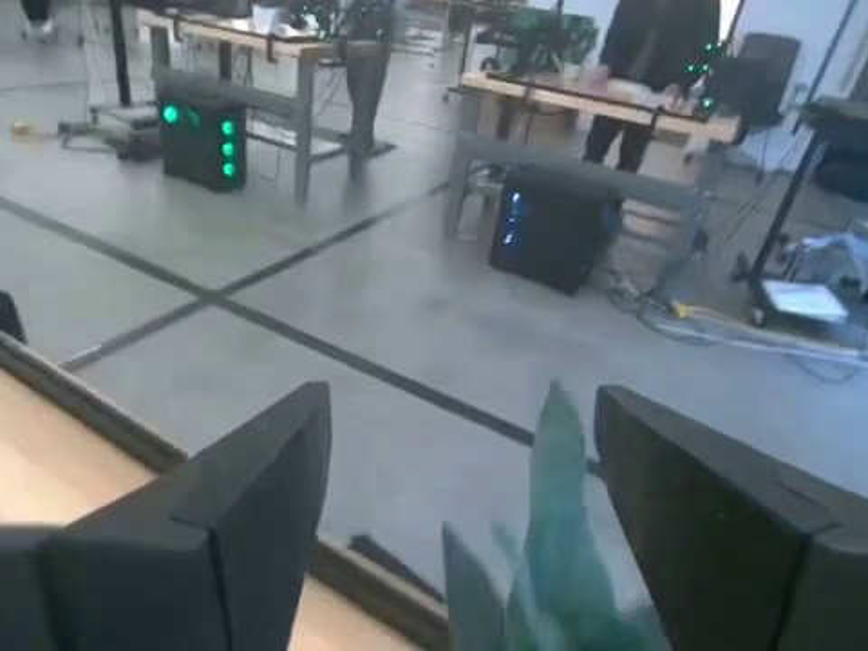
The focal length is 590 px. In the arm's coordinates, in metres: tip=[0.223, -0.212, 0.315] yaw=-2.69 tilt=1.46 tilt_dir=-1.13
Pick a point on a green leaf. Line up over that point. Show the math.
Green leaf: pixel (561, 525)
Spot straight below the gripper: below the image
Error right in the image ≈ 0.071 m
Error up in the image ≈ 0.096 m
Image right, in the arm's axes = (cos(yaw), sin(yaw)) = (cos(-2.69), sin(-2.69)) = (-0.900, -0.436)
Image up, in the arm's axes = (-sin(yaw), cos(yaw)) = (0.436, -0.900)
Move = error right * image right + error up * image up = 0.071 * (-0.900, -0.436) + 0.096 * (0.436, -0.900) = (-0.022, -0.117) m
Target = tip + move = (0.223, -0.212) + (-0.022, -0.117) = (0.201, -0.329) m
Distance to move = sqrt((-0.022)^2 + (-0.117)^2) = 0.119 m
Lined up before the move (within 0.02 m)? 0.119 >= 0.02, so no
